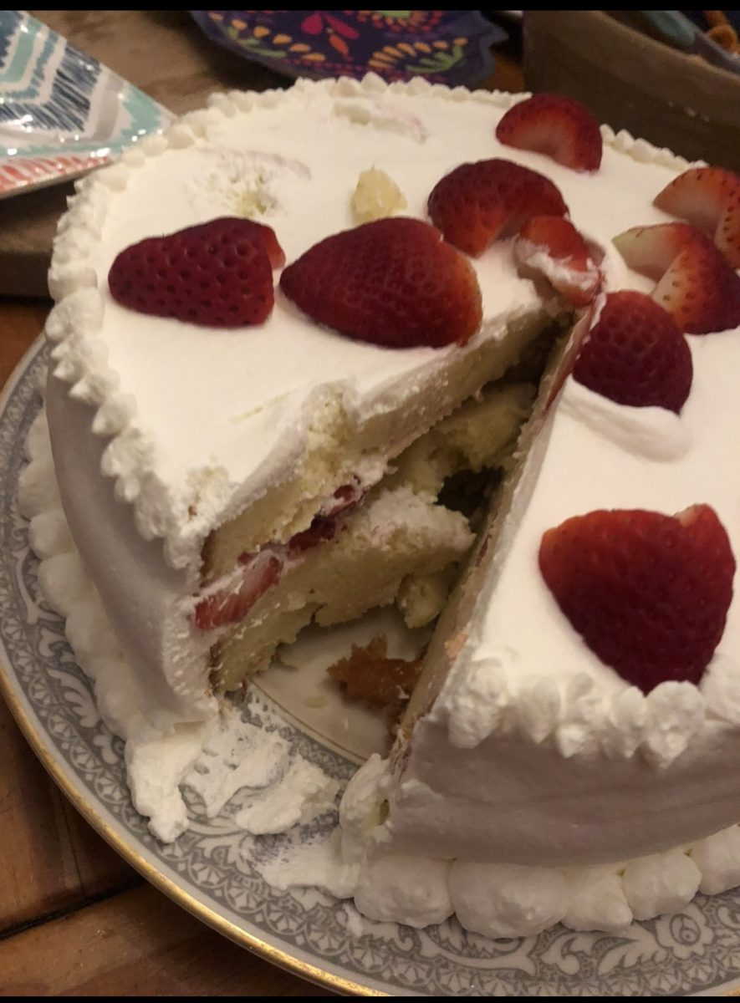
The red strawberry at (388, 285) — how wide is it in reality (cm)? Number only.

2.7

Along whichever side is longest, how long is the red strawberry at (388, 285) (cm)? Number only.

4.2

What's the minimum gripper opening that fits around the cake crumb at (377, 678) (cm)? Number only.

1.8

